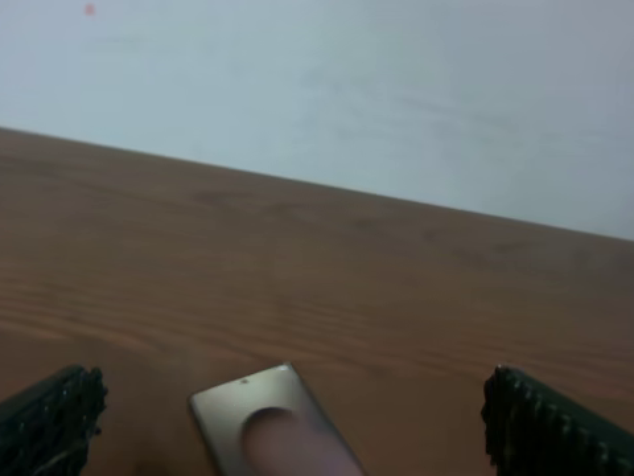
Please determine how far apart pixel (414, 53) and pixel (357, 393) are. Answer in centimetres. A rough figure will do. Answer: 44
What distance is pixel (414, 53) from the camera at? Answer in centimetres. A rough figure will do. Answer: 56
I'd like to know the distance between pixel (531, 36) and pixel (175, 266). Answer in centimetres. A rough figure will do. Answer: 53
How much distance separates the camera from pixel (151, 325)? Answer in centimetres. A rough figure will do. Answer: 32
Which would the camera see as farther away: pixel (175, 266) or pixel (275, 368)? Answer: pixel (175, 266)
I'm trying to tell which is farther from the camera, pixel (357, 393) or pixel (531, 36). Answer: pixel (531, 36)
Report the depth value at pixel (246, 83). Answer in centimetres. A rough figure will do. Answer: 55
